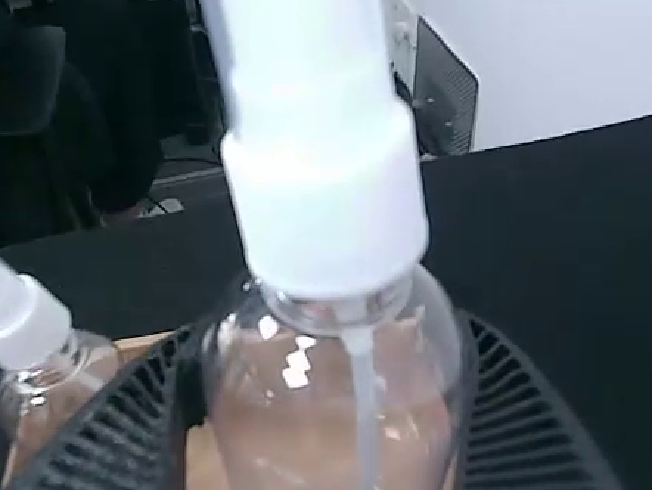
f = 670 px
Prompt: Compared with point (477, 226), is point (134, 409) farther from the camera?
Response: No.

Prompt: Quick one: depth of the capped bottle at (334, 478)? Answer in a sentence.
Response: The range from the camera to the capped bottle at (334, 478) is 113 millimetres.

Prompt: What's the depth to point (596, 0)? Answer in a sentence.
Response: The z-distance from the camera to point (596, 0) is 666 millimetres.

